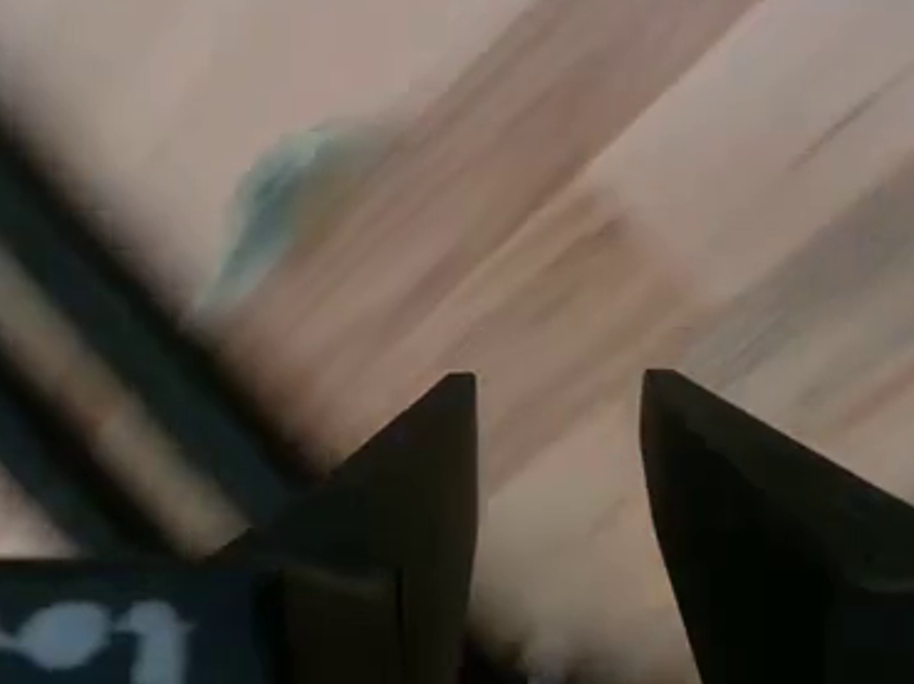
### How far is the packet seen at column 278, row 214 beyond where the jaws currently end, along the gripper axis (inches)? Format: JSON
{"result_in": 3.8}

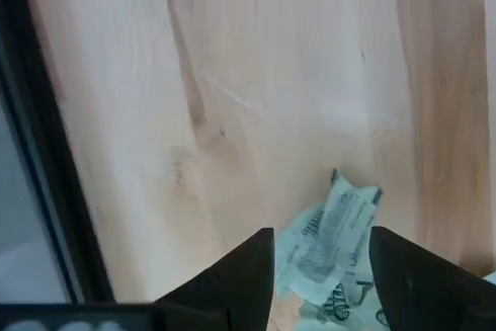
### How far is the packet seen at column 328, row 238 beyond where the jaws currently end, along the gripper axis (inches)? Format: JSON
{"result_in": 0.8}

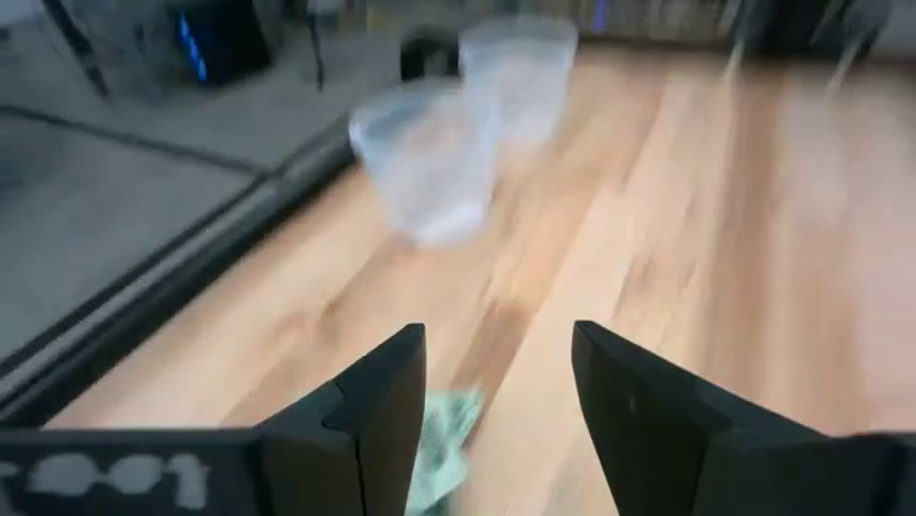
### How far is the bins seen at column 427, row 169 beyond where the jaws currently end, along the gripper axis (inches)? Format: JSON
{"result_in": 7.8}

